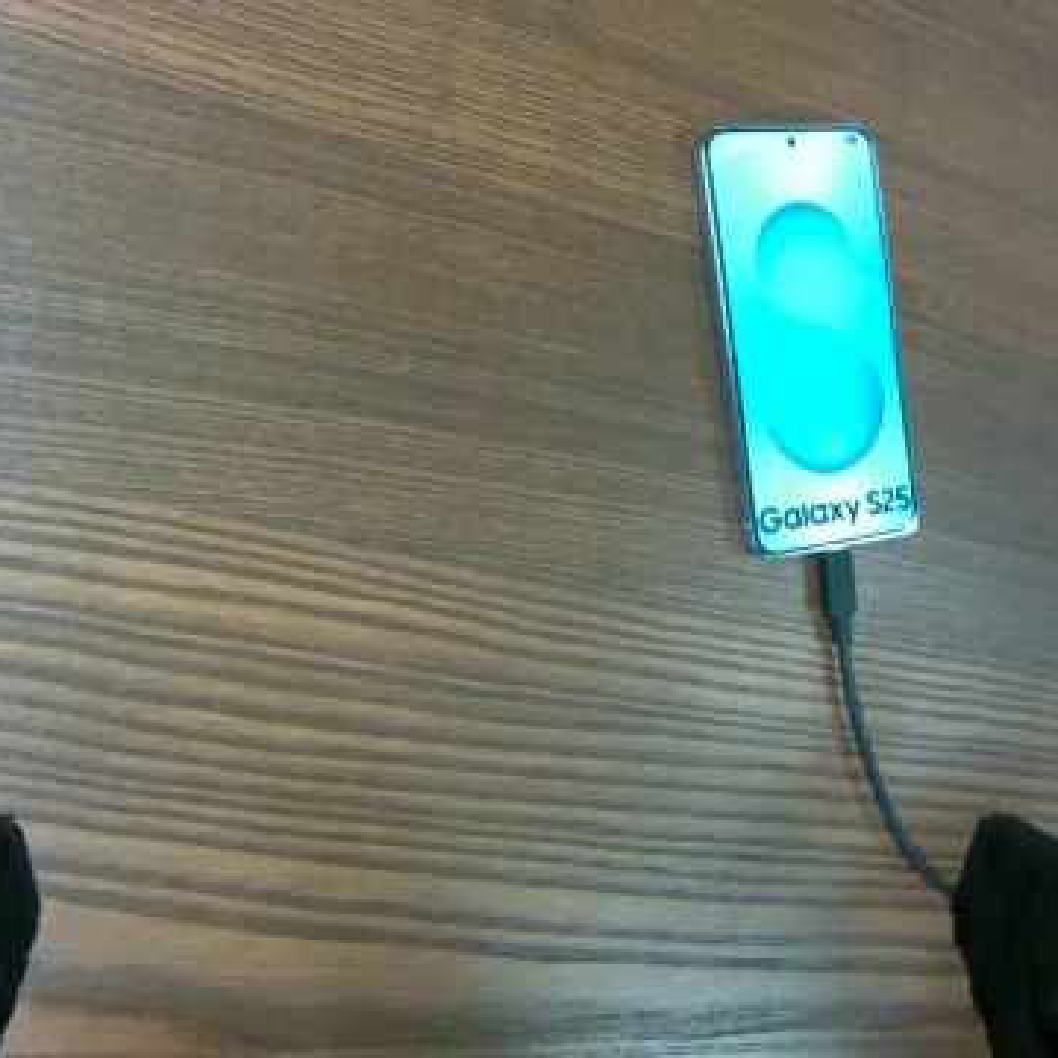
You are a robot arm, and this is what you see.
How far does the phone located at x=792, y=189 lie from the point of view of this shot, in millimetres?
I'd estimate 326 millimetres.

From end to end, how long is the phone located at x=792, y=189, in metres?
Best guess, 0.146 metres.

